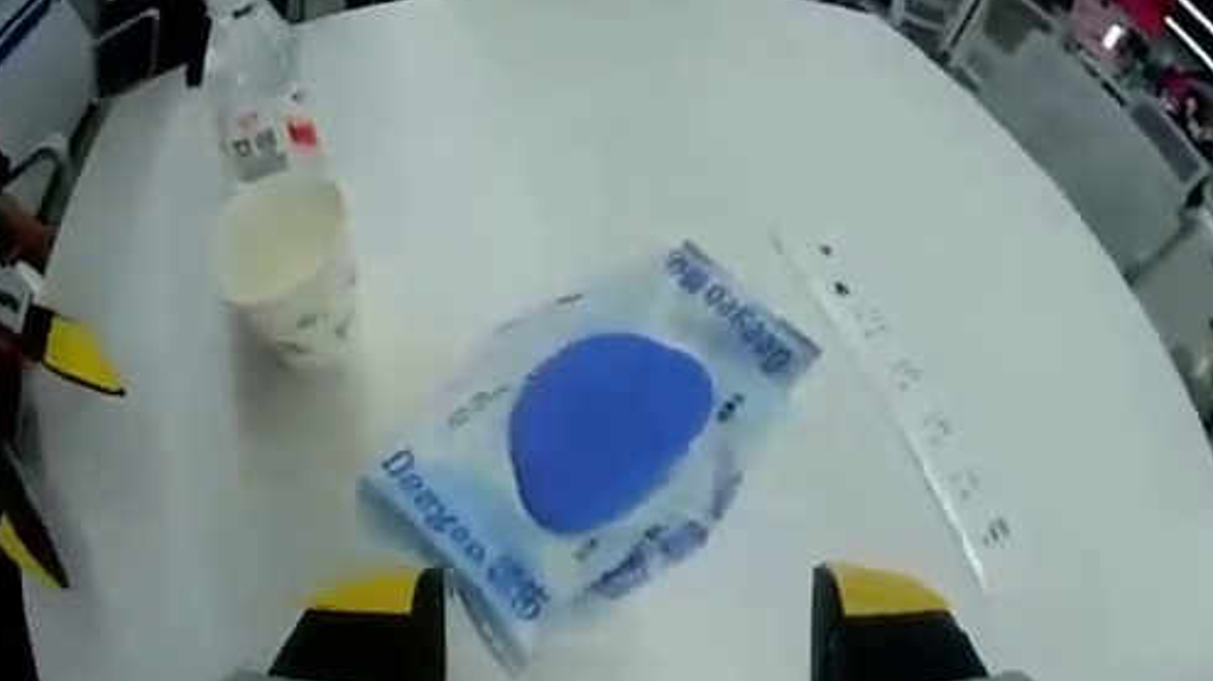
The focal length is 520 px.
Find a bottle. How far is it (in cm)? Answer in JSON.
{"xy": [263, 113], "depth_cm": 18.3}
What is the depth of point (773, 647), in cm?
21.1
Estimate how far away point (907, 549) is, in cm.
24.7
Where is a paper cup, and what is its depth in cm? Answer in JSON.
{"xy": [280, 236], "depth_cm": 18.1}
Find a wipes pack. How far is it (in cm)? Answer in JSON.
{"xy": [579, 456], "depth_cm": 22.9}
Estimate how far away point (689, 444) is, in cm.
24.7
